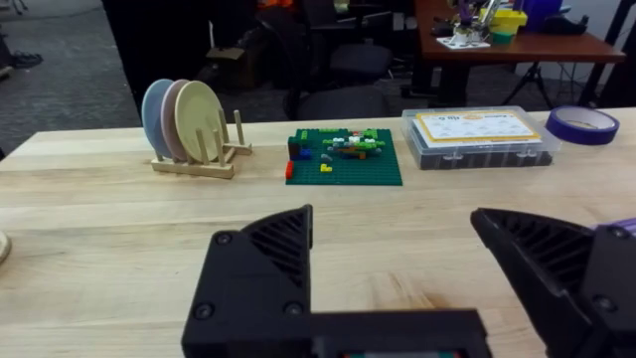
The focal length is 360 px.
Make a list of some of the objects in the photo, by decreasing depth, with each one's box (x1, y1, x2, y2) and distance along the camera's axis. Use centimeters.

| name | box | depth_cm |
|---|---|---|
| cardboard box | [207, 37, 267, 90] | 335.7 |
| black office chair | [299, 0, 393, 83] | 227.3 |
| black office chair | [256, 7, 389, 120] | 175.7 |
| brown desk | [413, 0, 625, 102] | 138.5 |
| purple tape roll | [546, 106, 620, 145] | 61.8 |
| green lego baseplate | [286, 128, 402, 186] | 53.6 |
| yellow plate | [175, 81, 223, 161] | 50.8 |
| clear plastic case | [402, 106, 561, 170] | 50.8 |
| blue plate | [141, 80, 173, 158] | 47.5 |
| pink plate | [161, 80, 189, 161] | 47.0 |

